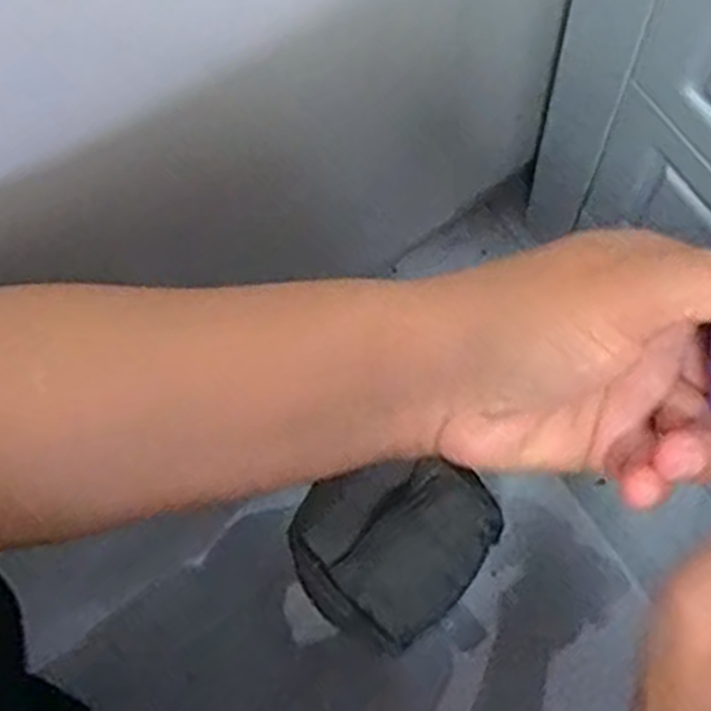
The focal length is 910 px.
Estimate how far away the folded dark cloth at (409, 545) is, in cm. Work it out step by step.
Edge pixels: (286, 534), (502, 534)
Actual size ≈ 12.5 cm
Apparent size = 502 − 286 = 216 px
Distance = focal length × actual size ÷ apparent size = 910 × 12.5 ÷ 216 = 52.7 cm
